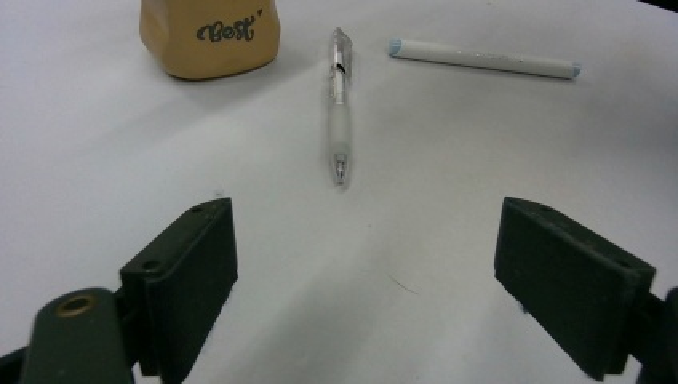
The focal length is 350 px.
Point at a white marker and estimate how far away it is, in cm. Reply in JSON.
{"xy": [483, 58], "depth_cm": 25.8}
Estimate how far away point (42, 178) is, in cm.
16.1
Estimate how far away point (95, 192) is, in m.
0.160
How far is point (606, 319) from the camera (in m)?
0.066
